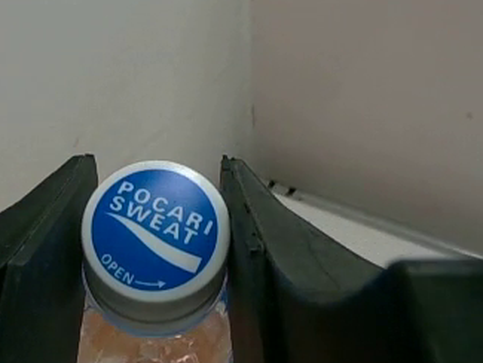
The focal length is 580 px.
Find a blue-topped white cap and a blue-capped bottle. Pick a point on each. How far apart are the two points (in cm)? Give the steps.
Blue-topped white cap: at (155, 225), depth ≈ 11.5 cm
Blue-capped bottle: at (155, 360), depth ≈ 14.0 cm
Difference in the image plane ≈ 3.8 cm
Depth difference = 14.0 − 11.5 = 2.5 cm
Distance = √(difference in the image plane² + depth difference²) = √(3.8² + 2.5²) = 4.5 cm
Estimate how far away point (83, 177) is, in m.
0.14
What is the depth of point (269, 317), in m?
0.07
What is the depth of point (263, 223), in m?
0.10
